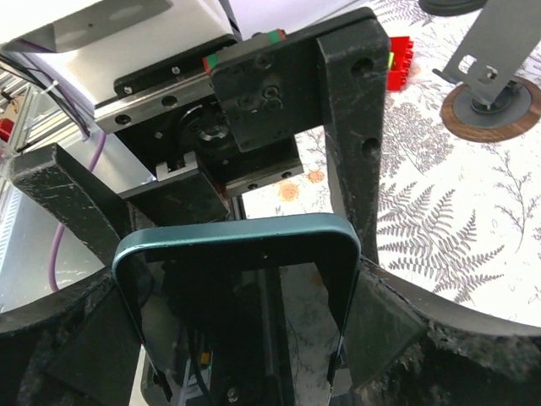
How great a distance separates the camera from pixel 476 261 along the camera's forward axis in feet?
1.122

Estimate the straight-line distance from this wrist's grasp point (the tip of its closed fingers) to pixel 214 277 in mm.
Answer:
45

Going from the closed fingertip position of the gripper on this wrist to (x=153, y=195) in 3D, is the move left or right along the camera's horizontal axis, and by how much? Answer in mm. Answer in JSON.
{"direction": "left", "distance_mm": 44}

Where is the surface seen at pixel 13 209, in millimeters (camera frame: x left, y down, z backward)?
(530, 13, -712)

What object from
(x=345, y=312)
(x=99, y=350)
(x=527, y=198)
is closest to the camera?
(x=99, y=350)

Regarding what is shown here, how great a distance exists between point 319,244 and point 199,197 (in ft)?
0.298

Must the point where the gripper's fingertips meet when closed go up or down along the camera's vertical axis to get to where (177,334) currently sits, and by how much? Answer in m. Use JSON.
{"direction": "down", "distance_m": 0.022}

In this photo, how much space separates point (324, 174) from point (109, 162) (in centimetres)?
41.8

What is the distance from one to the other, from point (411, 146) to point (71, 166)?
38.6 centimetres

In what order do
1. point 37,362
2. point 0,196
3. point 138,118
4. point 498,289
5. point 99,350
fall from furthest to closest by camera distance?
point 0,196 > point 498,289 > point 138,118 > point 99,350 > point 37,362

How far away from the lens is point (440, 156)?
411 millimetres

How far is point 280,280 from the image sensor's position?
0.350ft

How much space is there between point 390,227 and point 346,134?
27.8 cm

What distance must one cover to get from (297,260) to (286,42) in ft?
0.234

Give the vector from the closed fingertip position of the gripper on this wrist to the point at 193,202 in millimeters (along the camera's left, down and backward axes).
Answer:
(26, -20, -30)

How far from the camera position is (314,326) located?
11.8cm

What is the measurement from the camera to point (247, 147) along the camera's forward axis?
6.04 inches

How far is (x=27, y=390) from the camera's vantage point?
60 millimetres

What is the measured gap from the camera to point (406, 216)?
1.280ft

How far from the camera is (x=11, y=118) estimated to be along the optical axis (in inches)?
41.88

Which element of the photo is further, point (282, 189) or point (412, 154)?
point (282, 189)

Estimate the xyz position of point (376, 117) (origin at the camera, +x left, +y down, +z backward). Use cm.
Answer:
(-3.7, -3.0, -13.3)

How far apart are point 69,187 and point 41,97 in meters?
1.043

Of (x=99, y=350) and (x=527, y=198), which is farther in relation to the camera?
(x=527, y=198)

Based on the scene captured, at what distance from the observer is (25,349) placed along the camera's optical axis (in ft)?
0.194

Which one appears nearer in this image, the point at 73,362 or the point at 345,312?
the point at 73,362

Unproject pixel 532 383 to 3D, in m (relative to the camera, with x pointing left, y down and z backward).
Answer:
(-0.035, 0.025, -0.052)
